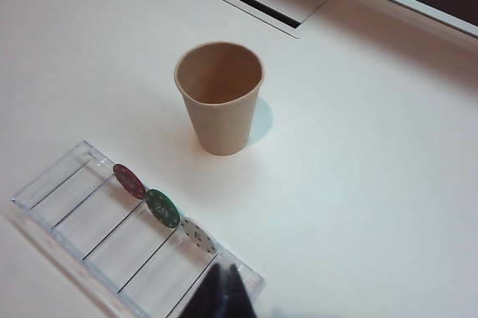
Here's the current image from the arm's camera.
From the wrist camera, does the green chip show up left or right of the gripper?

left

How far must I push the gripper forward so the fingertips line up with the tan paper cup (centimeters)? Number only.

26.8

Is the tan paper cup positioned to the left or right of the gripper in this frame?

left

In this picture, how far from the camera is the green chip (centimeters)? Number only.

31.4

